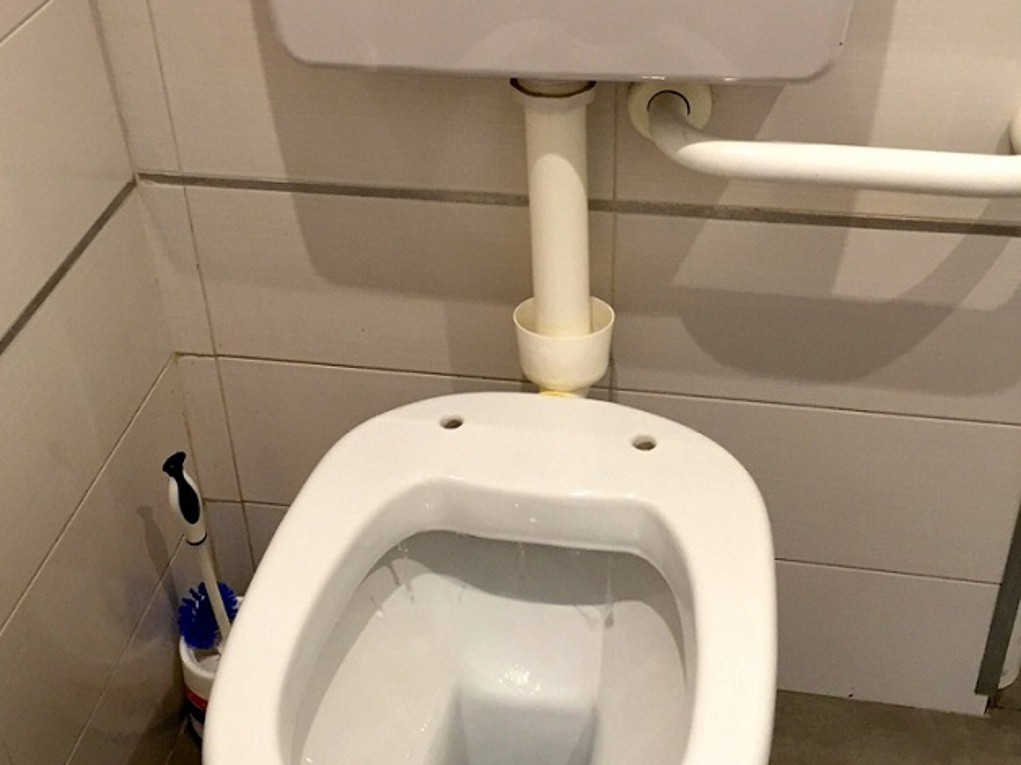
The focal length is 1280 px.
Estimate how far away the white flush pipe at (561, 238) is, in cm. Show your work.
Opposite edges: (567, 89), (563, 395)
Actual size ~ 24.5 cm
Size in pixels = sqrt((567 - 563)**2 + (395 - 89)**2) = 306 px
Distance from the camera = focal length * actual size / size in pixels = 1280 * 24.5 / 306 = 102.5 cm
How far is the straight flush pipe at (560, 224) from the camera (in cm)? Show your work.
Opposite edges: (564, 86), (560, 395)
Actual size ~ 24.7 cm
Size in pixels = sqrt((564 - 560)**2 + (395 - 86)**2) = 309 px
Distance from the camera = focal length * actual size / size in pixels = 1280 * 24.7 / 309 = 102.3 cm
